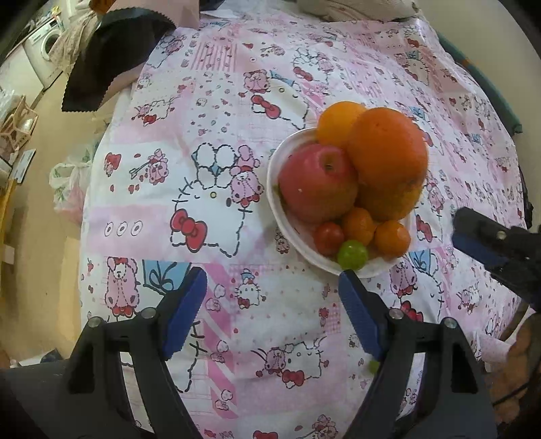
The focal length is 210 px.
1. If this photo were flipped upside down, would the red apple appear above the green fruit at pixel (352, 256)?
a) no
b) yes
a) no
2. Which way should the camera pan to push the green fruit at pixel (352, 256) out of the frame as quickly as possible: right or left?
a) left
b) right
a) left
